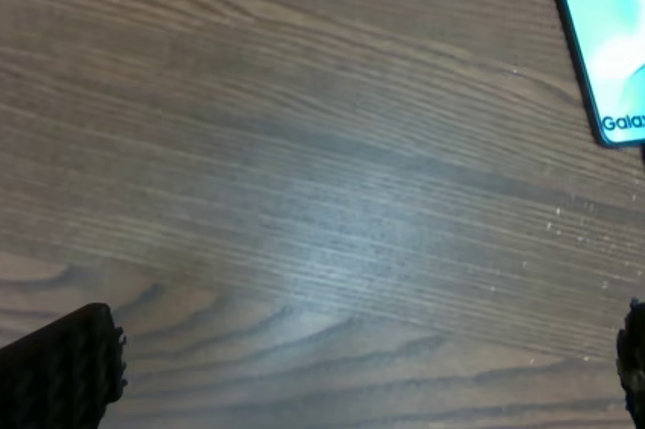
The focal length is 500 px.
In the pointing direction, the distance still to close between the jaws and the phone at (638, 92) is 22 cm.
Relative to the gripper, the phone is on the right.
